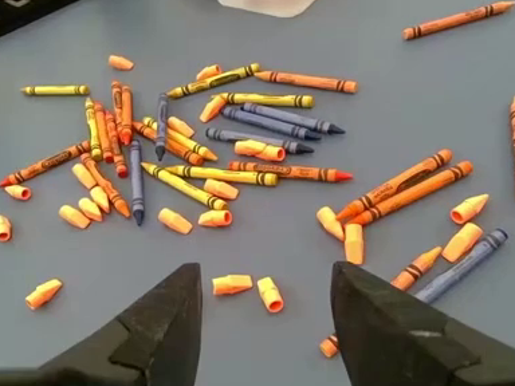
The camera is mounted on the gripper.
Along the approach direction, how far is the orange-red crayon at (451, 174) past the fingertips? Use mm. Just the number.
176

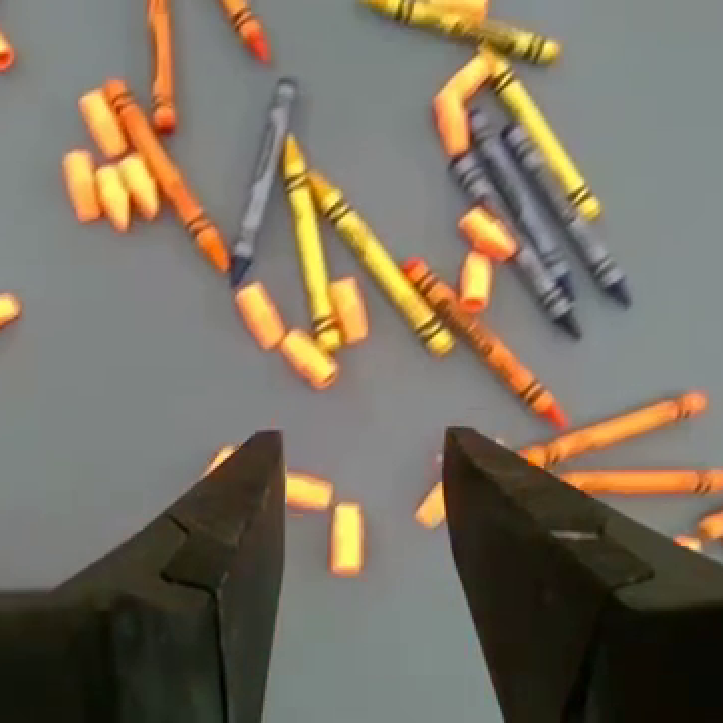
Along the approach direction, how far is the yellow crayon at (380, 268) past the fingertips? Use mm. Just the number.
164

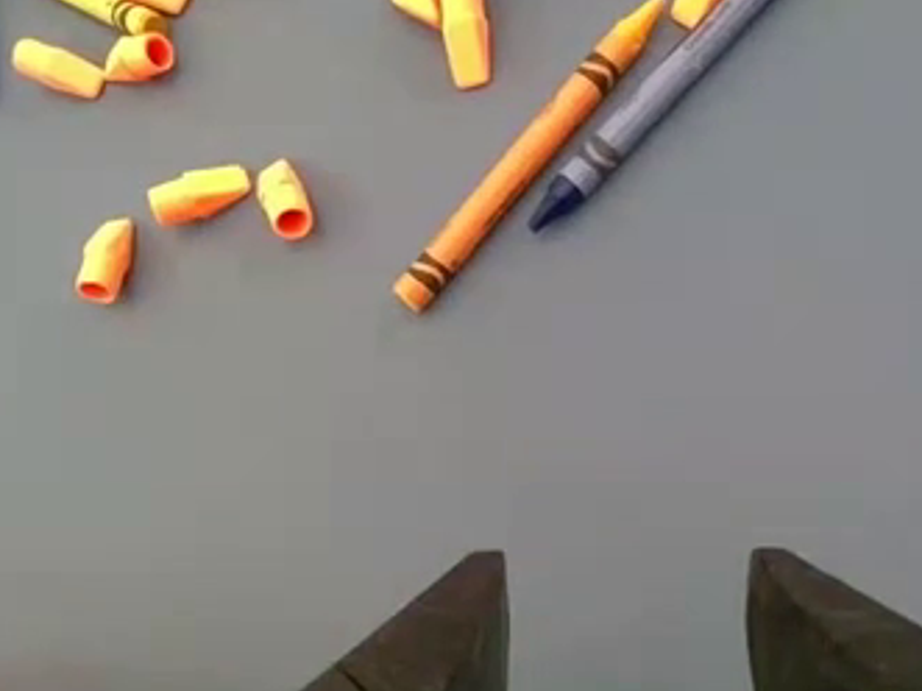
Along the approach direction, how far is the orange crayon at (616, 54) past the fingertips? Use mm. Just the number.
132

